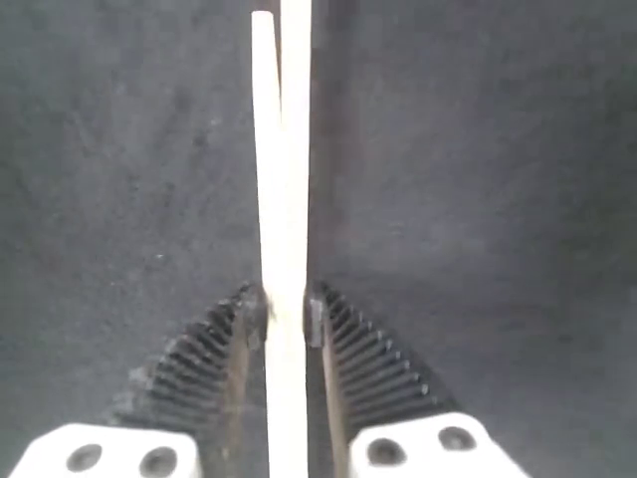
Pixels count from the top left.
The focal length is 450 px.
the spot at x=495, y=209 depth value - 137 mm
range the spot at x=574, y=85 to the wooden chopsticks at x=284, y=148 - 82 mm
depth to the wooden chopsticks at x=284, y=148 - 119 mm
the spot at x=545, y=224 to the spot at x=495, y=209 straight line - 17 mm
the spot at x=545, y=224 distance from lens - 139 mm
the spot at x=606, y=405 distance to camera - 165 mm
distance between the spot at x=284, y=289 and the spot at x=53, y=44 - 87 mm
